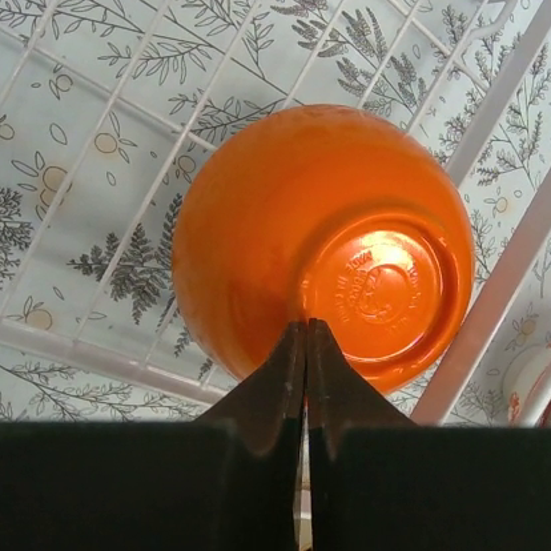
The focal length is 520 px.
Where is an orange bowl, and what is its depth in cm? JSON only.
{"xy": [321, 214], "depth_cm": 14.4}
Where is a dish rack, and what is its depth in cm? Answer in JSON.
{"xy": [76, 348], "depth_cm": 22.9}
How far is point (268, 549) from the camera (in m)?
0.061
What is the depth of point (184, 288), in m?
0.165
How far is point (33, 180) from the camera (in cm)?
20.4
